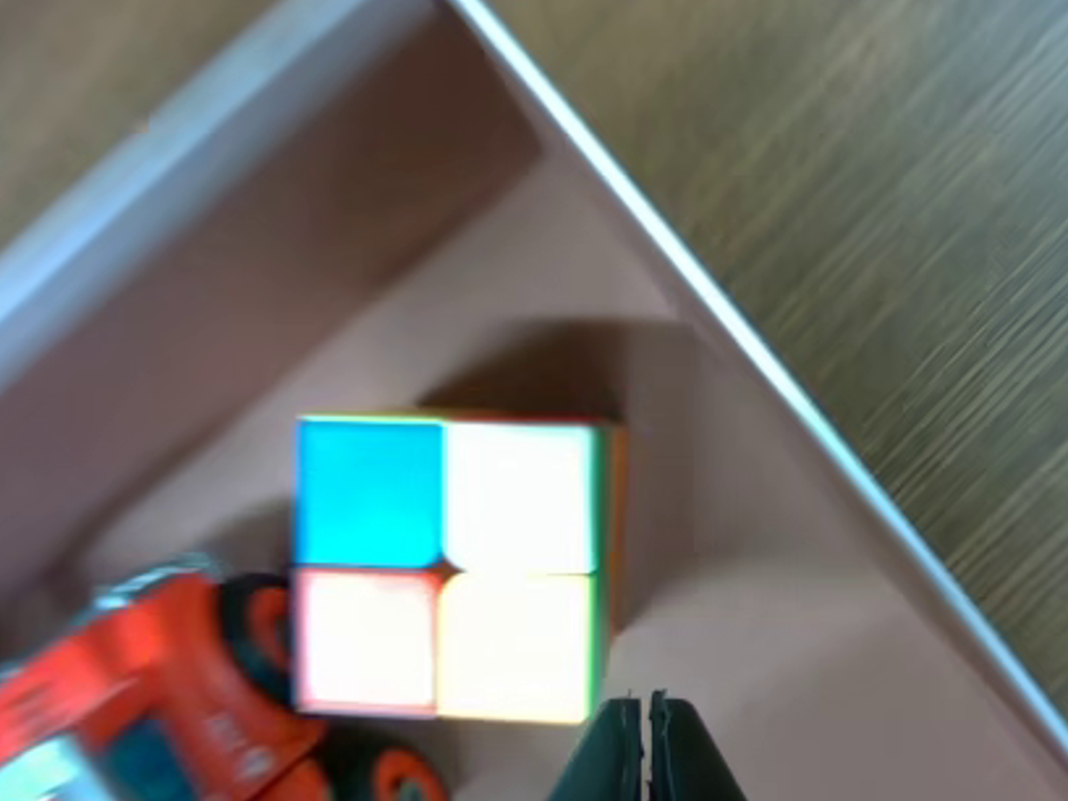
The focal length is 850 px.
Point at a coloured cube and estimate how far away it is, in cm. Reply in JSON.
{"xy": [456, 511], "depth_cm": 13.7}
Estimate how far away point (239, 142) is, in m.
0.111
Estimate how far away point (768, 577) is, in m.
0.186
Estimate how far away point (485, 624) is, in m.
0.138
